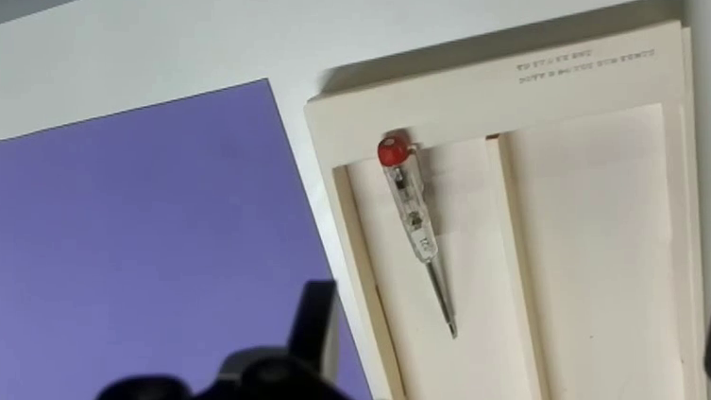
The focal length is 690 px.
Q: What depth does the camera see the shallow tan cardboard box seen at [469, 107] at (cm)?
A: 34.9
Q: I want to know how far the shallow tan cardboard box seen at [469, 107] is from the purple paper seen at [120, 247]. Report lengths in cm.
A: 22.8
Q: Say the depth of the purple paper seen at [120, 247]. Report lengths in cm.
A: 42.9
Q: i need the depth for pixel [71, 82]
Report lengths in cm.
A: 39.5
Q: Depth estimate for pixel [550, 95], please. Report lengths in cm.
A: 34.0
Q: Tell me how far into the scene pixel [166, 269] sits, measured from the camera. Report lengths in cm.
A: 43.1
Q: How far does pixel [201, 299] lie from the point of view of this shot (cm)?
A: 43.6
